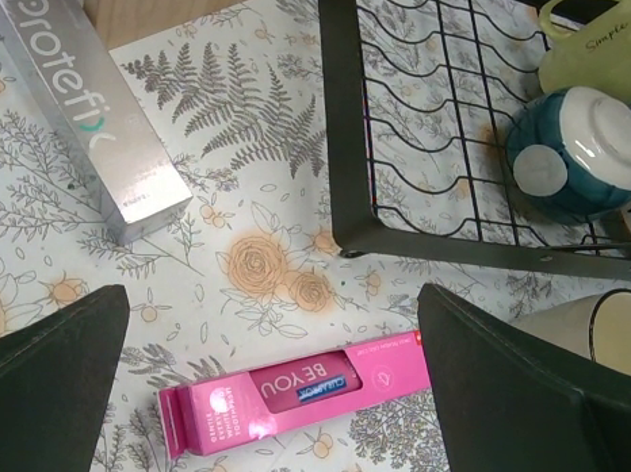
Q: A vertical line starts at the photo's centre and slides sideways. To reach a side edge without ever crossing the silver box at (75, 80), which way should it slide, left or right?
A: right
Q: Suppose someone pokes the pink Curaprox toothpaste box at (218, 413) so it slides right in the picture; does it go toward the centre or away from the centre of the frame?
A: toward the centre
